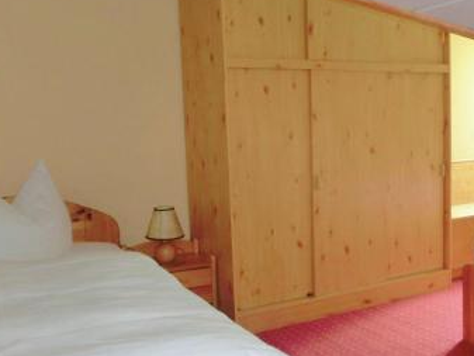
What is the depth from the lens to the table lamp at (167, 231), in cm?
329.5
